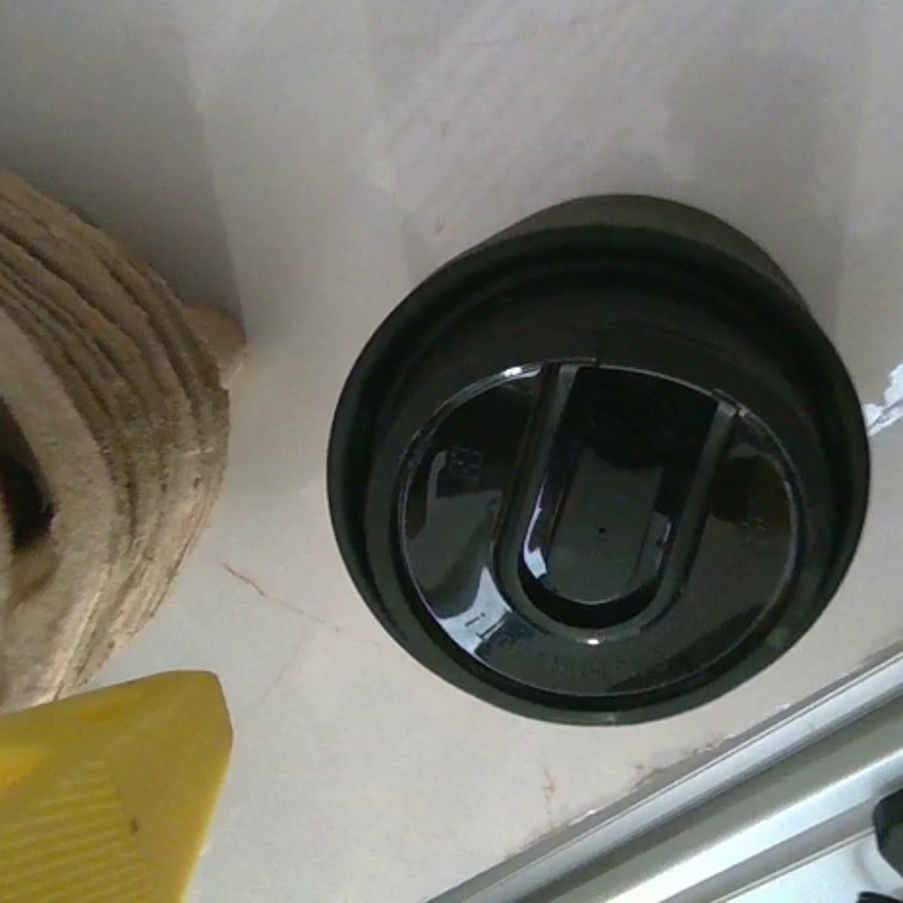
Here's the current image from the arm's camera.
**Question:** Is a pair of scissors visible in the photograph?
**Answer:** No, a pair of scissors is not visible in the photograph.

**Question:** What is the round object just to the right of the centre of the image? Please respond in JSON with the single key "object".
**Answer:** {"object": "black plastic cup lid"}

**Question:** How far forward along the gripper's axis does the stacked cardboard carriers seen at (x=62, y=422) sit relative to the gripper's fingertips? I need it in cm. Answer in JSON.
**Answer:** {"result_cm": 3.0}

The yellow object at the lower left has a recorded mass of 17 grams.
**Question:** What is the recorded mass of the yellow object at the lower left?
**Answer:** The recorded mass of the yellow object is 17 grams.

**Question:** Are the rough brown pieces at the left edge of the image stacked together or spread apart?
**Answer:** The rough brown pieces are stacked together.

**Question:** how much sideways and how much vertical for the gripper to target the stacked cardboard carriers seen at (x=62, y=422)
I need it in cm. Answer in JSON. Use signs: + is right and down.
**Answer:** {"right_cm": -7.5, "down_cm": -2.5}

